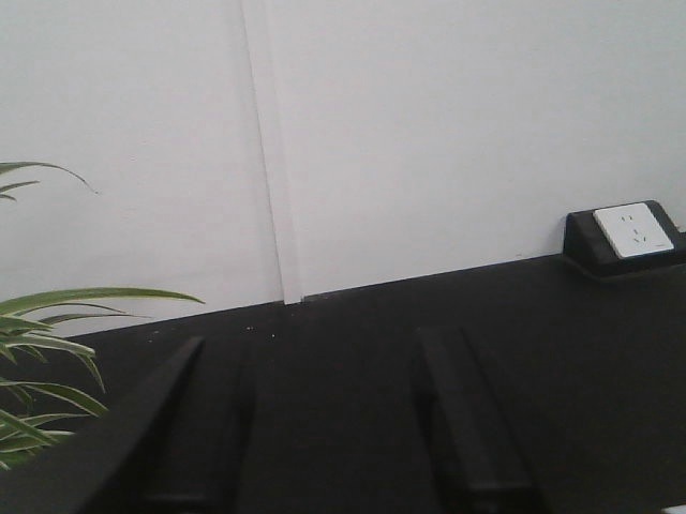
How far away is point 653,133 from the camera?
0.79 m

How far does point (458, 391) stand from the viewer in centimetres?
9.5

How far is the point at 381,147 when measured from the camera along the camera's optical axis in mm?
713

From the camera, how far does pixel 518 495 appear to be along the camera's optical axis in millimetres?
73

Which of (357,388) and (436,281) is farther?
(436,281)

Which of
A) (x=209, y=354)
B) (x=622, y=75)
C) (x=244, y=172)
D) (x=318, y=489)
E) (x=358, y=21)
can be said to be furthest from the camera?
(x=622, y=75)

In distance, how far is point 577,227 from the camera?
2.621 ft

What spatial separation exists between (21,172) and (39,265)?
0.406ft

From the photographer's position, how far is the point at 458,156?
2.434 ft

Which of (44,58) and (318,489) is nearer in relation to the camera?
(318,489)

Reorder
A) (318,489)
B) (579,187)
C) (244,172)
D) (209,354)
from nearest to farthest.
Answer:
(209,354), (318,489), (244,172), (579,187)

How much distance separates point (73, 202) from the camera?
2.168 ft

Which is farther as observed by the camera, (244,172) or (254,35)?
(244,172)

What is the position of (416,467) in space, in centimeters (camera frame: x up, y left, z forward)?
(-21.6, -7.7, 48.6)

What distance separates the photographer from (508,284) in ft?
2.52

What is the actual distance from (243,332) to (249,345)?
1.9cm

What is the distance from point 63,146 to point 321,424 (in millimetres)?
441

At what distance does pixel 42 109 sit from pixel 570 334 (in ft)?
2.24

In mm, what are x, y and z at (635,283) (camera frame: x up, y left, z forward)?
(-71, -423, 742)

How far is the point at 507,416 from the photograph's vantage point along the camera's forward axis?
0.290ft

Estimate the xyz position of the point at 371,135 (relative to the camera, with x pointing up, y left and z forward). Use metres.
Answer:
(0.131, -0.052, 0.703)

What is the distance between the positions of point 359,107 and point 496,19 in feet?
0.68

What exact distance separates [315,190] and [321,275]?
13.5 cm
